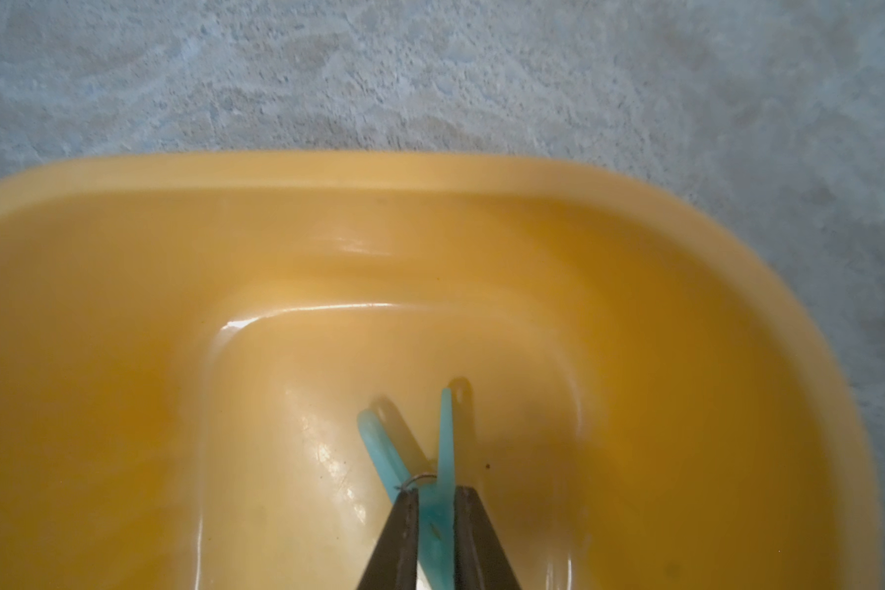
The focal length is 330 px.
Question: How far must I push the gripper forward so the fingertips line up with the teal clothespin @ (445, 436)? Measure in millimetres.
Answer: 17 mm.

